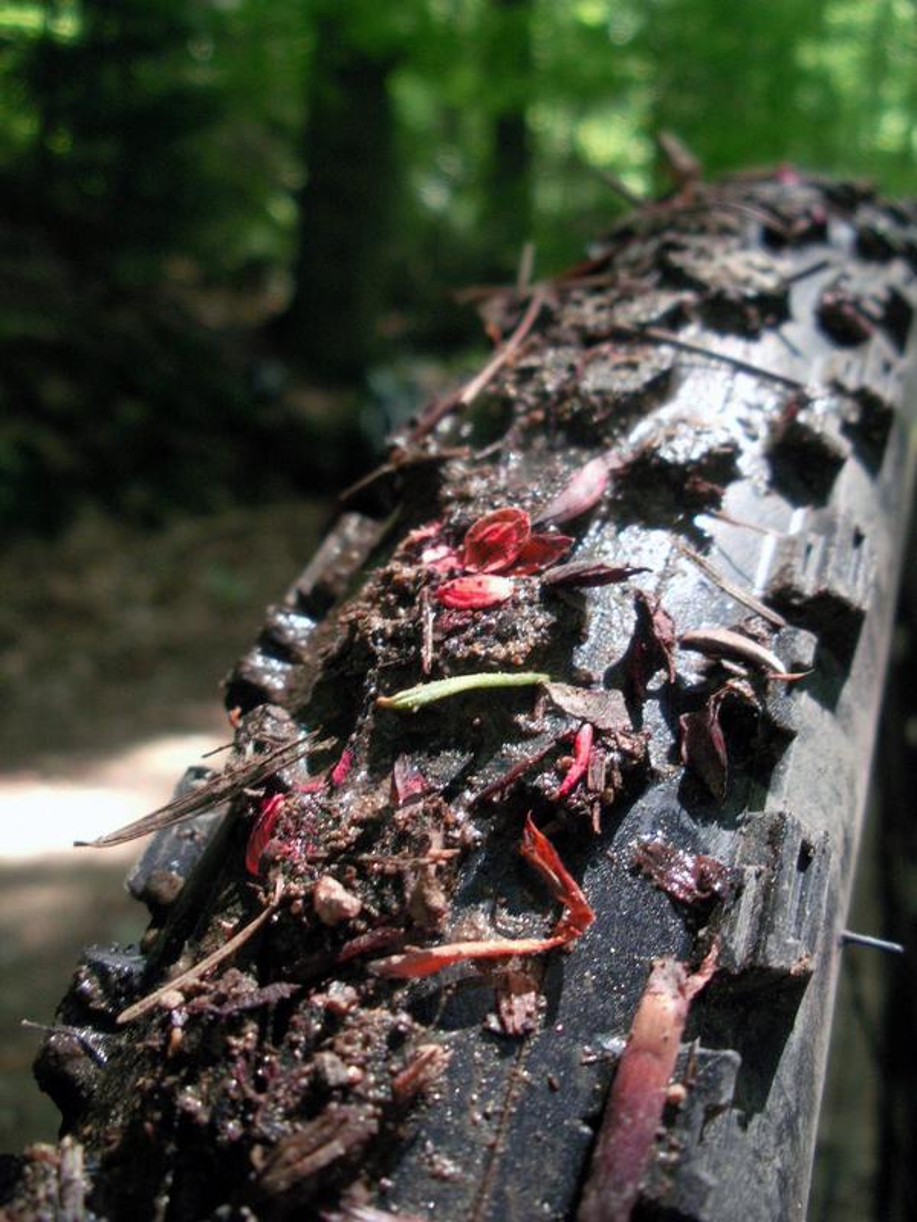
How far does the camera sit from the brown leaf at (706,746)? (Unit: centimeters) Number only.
13.6
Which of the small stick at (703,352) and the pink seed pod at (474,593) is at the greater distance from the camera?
small stick
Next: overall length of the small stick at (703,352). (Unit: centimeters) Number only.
2.1
